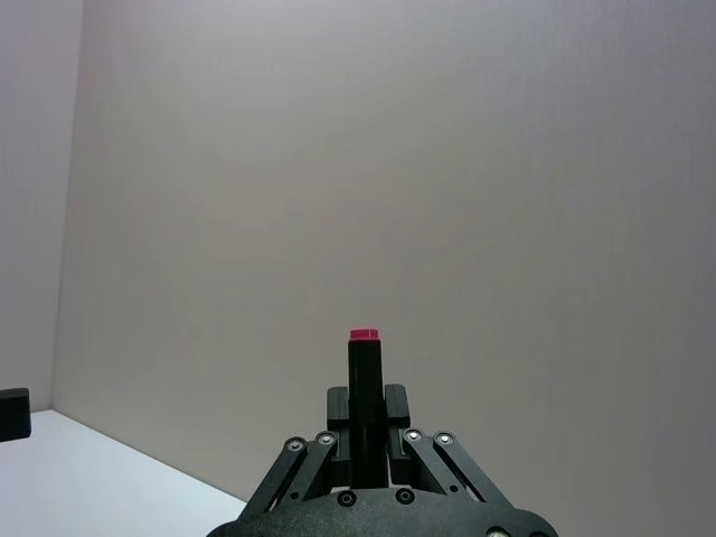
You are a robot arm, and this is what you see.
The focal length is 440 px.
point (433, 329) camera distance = 40.8 cm.
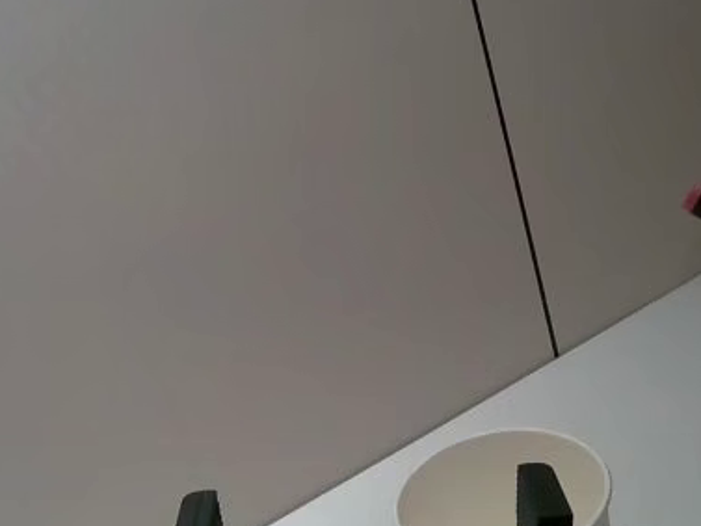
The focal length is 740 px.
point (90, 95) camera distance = 43.5 cm.
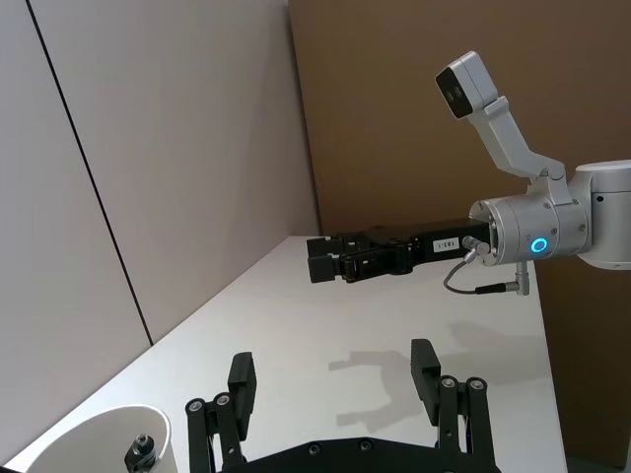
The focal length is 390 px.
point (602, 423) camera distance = 86.7 cm.
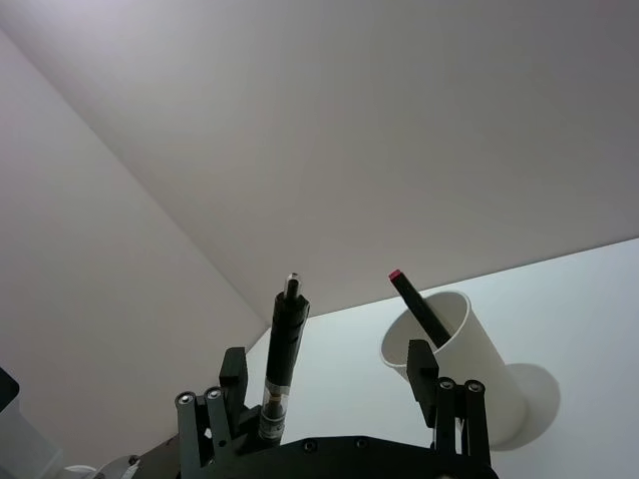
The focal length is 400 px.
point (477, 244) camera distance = 54.9 cm.
